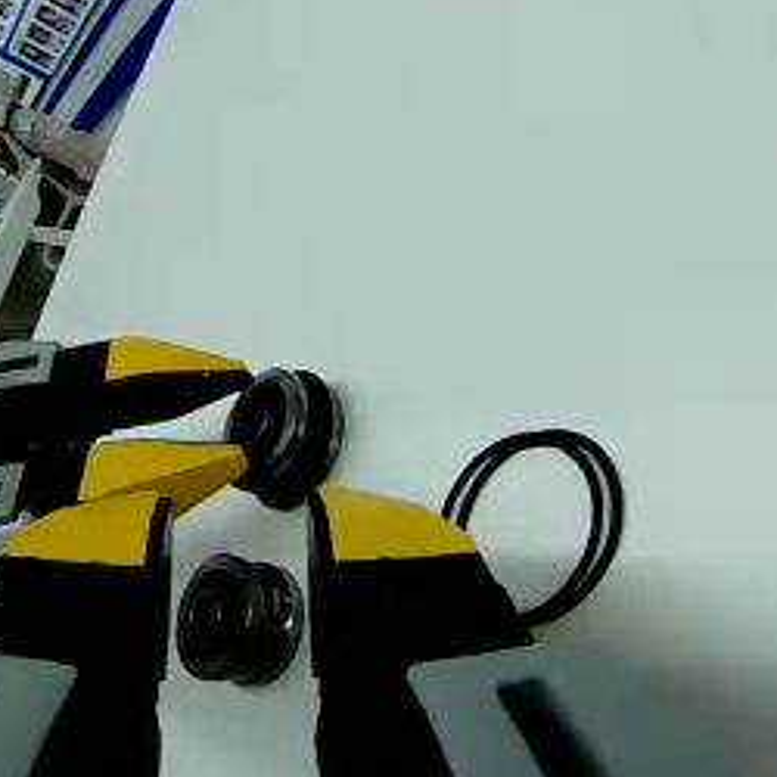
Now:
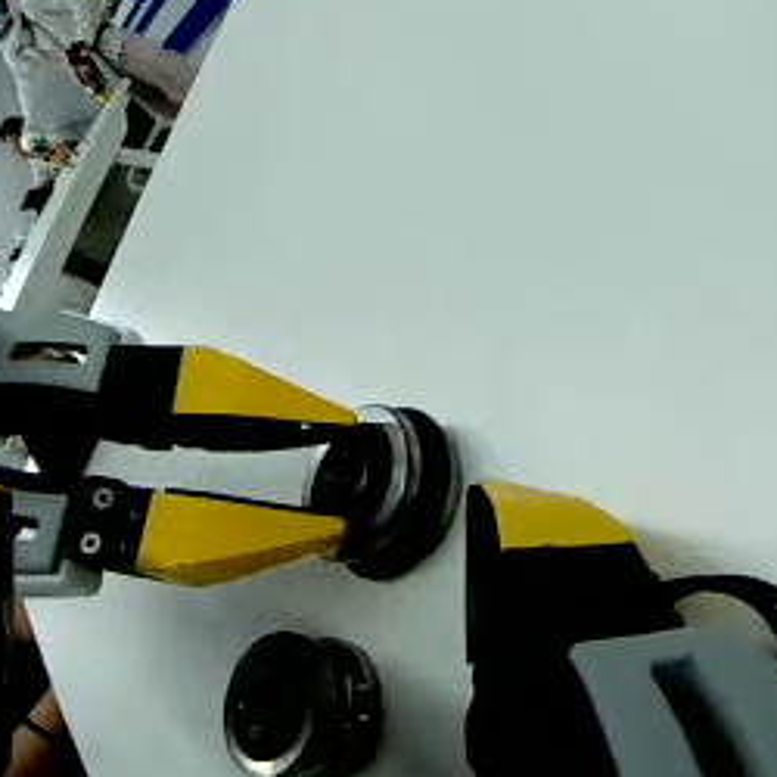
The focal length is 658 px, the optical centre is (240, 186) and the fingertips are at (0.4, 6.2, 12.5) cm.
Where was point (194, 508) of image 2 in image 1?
[125, 450]
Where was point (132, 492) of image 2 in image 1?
[74, 450]
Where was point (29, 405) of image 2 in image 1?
out of view
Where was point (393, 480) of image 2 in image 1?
[286, 425]
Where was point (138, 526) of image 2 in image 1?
[79, 471]
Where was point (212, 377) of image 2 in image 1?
[135, 354]
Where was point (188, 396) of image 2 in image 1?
[116, 368]
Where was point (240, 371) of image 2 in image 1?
[158, 347]
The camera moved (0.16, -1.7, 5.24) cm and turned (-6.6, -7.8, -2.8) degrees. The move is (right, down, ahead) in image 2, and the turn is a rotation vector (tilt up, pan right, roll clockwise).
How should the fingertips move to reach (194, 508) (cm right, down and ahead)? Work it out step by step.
Match in image 1: (125, 450)
Lens distortion: noticeable, but triangulation still works here
Corrected for the turn = (125, 450) rotated by (6.6, 7.8, 2.8) degrees = (208, 359)
Parallax in y = 359 - 508 = -149 px
Pixels from centre = 359 - 186 = 173 px
Depth = (focal length · move down - pixels from centre · move ahead) / parallax = (658 · (-1.7) - 173 · 5.24) / (-149) = (-1118.6 - 906.52) / (-149) = -2025.12 / (-149) = 13.6 cm
Right of the camera ≈ -1.0 cm
Down from the camera ≈ 7.3 cm
Offset = (right, down, depth) - fingertips = (-1.0, 7.3, 13.6) - (0.4, 6.2, 12.5) = (-1.4, 1.1, 1.1) cm
Is that point where the fingertips would close? maybe
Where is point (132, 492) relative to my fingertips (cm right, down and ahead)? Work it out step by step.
Match in image 1: (74, 450)
Lens distortion: noticeable, but triangulation still works here
Corrected for the turn = (74, 450) rotated by (6.6, 7.8, 2.8) degrees = (161, 354)
Parallax in y = 354 - 492 = -138 px
Pixels from centre = 354 - 186 = 168 px
Depth = (focal length · move down - pixels from centre · move ahead) / parallax = (658 · (-1.7) - 168 · 5.24) / (-138) = (-1118.6 - 880.32) / (-138) = -1998.92 / (-138) = 14.5 cm
Right of the camera ≈ -2.6 cm
Down from the camera ≈ 7.4 cm
Offset = (right, down, depth) - fingertips = (-2.6, 7.4, 14.5) - (0.4, 6.2, 12.5) = (-3.0, 1.2, 2.0) cm
Is that point where the fingertips would close? no
